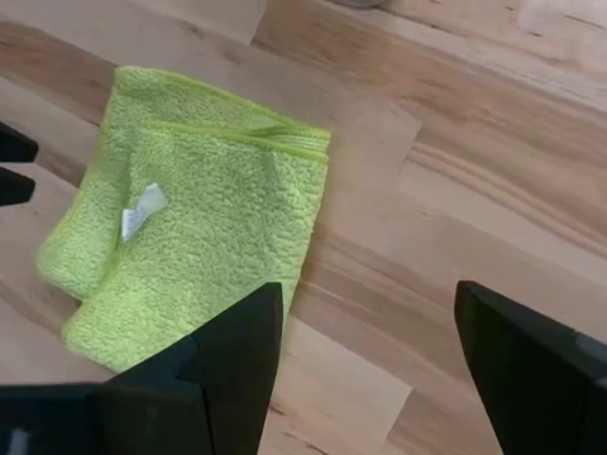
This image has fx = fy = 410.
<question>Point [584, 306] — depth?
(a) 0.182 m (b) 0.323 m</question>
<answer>(a) 0.182 m</answer>
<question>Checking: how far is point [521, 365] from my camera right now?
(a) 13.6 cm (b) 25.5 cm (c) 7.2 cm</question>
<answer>(c) 7.2 cm</answer>
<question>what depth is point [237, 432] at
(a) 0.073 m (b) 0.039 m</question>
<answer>(a) 0.073 m</answer>
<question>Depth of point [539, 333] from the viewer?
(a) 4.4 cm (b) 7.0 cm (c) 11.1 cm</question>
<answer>(b) 7.0 cm</answer>
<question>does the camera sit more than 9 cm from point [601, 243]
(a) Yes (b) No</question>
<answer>(a) Yes</answer>
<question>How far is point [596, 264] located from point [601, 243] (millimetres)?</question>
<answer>10 mm</answer>
